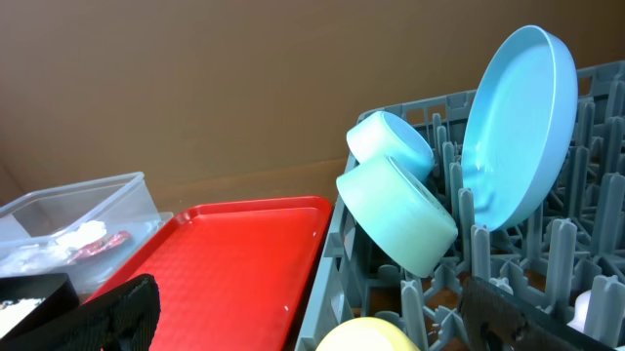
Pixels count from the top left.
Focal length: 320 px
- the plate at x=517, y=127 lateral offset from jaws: Right: 20.1 cm.
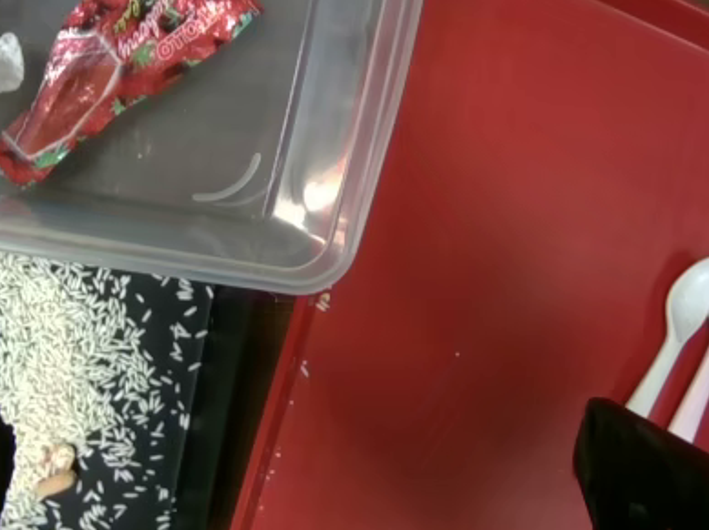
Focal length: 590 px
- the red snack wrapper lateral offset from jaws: Left: 7.5 cm.
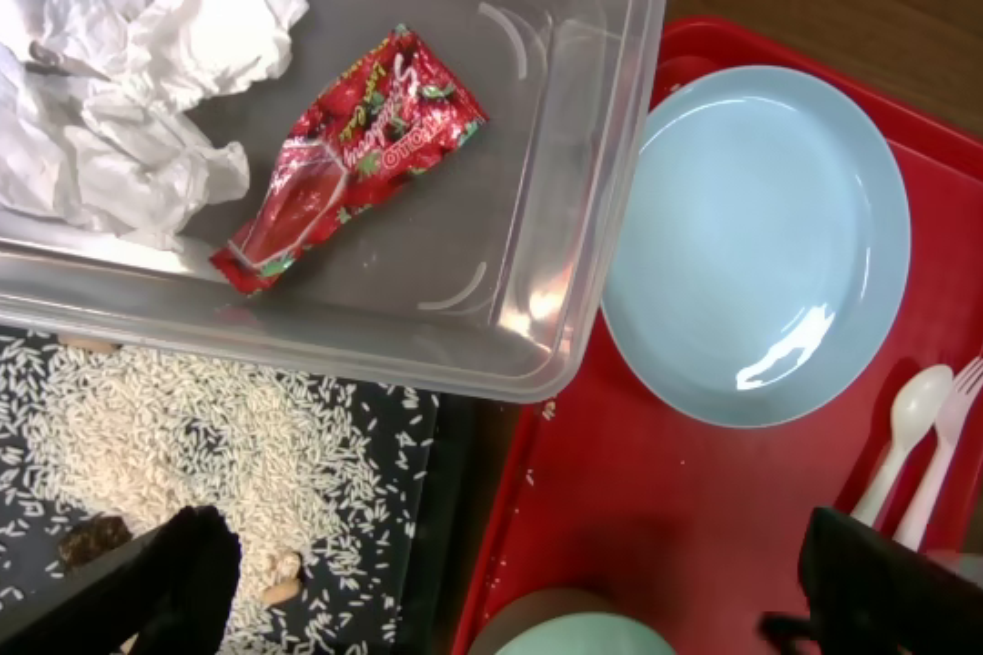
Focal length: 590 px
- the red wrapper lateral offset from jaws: Left: 7.6 cm.
